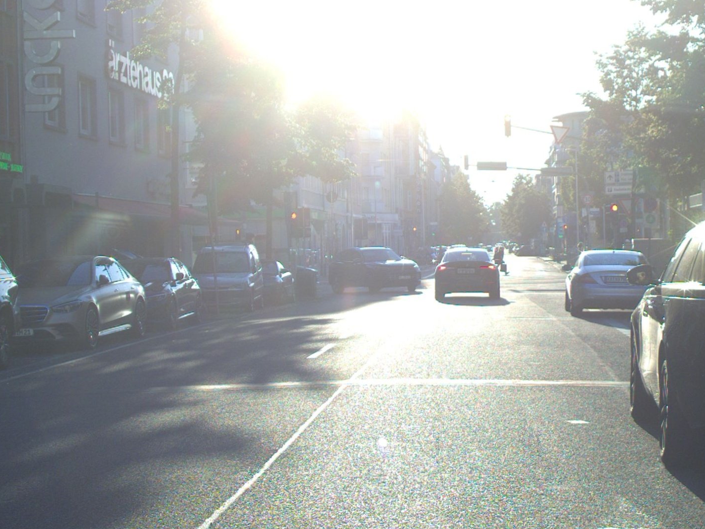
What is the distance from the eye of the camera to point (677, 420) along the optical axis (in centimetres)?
1146

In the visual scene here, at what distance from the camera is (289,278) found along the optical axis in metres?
48.3

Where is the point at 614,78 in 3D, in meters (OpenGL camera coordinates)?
(9.08, 6.39, -58.68)

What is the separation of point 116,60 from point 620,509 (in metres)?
39.0

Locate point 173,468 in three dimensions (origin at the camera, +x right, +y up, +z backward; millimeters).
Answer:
(-1231, -1391, -11736)

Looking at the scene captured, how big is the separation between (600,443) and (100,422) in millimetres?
4618

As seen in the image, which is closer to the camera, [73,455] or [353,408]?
[73,455]

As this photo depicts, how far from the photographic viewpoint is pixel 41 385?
785 inches

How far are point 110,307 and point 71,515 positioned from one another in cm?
1754

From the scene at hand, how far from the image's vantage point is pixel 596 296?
115 ft

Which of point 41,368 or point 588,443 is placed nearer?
point 588,443

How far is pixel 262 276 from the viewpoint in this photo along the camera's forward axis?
42561mm

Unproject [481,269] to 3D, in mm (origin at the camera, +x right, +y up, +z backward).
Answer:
(3629, -150, -47774)

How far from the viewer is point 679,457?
1121 centimetres

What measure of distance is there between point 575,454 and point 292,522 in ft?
11.5

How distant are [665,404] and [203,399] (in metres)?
5.04

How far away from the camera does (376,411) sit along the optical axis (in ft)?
49.8

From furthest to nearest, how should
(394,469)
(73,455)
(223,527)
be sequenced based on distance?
(73,455) > (394,469) > (223,527)

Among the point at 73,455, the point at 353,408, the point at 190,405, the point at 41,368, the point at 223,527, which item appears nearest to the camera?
the point at 223,527

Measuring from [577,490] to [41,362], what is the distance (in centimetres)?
1495

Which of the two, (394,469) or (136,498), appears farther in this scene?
(394,469)

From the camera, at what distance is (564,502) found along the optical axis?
10.0 m

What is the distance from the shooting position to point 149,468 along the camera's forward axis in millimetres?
11663
